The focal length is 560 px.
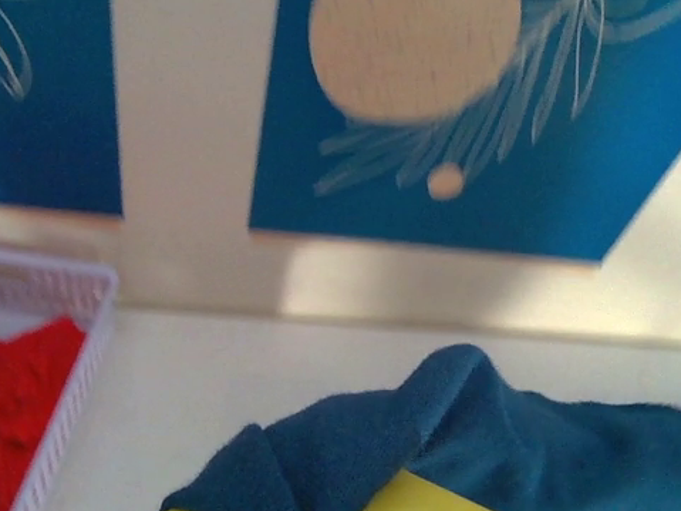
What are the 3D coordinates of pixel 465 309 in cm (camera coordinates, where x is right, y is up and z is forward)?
(15.4, -6.7, 69.5)

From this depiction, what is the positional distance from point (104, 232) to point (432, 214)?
33.8cm

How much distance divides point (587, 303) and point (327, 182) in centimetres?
38.7

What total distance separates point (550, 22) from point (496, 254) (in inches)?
10.05

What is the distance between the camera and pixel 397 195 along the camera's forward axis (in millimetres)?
567

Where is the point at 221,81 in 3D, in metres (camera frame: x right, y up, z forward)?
(-0.100, 0.145, 0.469)

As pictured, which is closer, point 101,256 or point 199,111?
point 199,111

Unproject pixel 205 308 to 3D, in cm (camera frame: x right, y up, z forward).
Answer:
(-15.8, -6.2, 64.6)

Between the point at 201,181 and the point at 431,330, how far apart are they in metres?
0.346

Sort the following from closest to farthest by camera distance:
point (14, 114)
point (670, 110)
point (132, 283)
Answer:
point (14, 114), point (670, 110), point (132, 283)

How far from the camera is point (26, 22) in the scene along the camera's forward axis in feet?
1.378

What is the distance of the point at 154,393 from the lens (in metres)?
0.557

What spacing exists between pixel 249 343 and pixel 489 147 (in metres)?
0.331

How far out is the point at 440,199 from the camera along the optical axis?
577 mm

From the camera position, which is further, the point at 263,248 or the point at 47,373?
the point at 263,248

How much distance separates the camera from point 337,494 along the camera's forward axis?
0.073 m

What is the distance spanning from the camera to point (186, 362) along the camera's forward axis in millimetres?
595

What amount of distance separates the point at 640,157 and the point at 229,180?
1.328 feet

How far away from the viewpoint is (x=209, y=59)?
0.455 metres

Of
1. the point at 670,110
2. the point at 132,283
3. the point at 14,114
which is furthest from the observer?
the point at 132,283

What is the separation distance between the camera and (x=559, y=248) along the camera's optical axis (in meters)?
0.640

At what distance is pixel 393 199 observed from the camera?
1.871 feet

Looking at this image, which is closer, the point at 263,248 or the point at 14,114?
the point at 14,114
